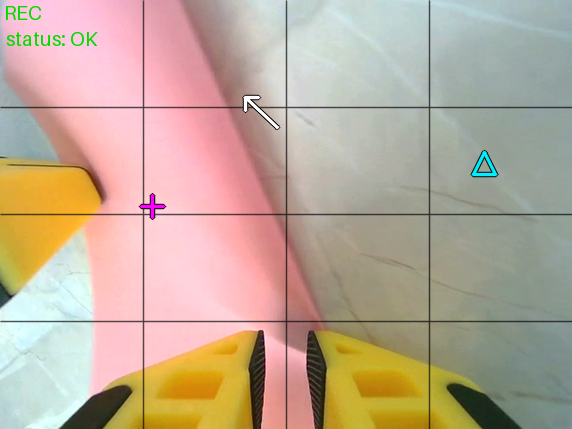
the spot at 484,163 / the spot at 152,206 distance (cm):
9.2
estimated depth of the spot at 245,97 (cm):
8.3
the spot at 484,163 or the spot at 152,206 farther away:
spot at 152,206
